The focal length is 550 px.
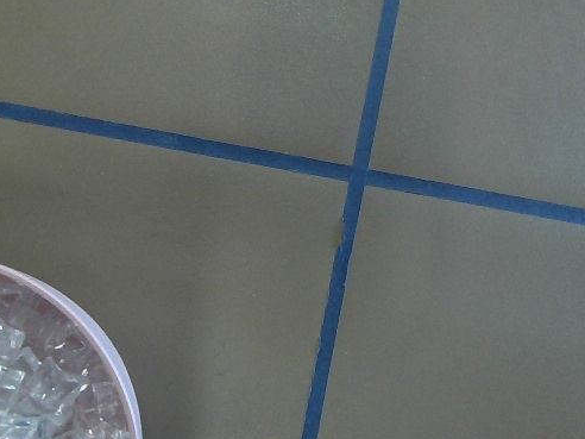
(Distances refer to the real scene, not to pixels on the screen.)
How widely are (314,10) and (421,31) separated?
2.73 inches

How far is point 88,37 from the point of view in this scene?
1.137 ft

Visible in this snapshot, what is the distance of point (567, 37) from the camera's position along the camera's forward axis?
36.4 cm

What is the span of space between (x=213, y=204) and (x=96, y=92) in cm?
10.2

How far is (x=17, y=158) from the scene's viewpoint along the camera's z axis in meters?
0.34

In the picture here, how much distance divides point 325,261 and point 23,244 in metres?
0.19

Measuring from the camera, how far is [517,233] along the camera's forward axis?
35.9cm

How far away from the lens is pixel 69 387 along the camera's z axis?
11.24 inches

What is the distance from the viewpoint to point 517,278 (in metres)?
0.36

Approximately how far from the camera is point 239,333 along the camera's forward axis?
0.35 metres

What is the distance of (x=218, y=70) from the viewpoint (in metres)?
0.35

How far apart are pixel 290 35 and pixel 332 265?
0.15m

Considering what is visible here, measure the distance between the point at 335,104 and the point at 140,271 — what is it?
6.44 inches

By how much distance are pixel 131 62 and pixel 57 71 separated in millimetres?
47

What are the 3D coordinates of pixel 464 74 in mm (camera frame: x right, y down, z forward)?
(109, -92, 360)

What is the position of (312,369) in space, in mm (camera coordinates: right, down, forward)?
(12, 96, 349)

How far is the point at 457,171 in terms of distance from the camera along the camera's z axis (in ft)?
1.17

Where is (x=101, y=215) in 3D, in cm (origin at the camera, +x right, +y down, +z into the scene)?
(-12.1, -0.2, 34.4)
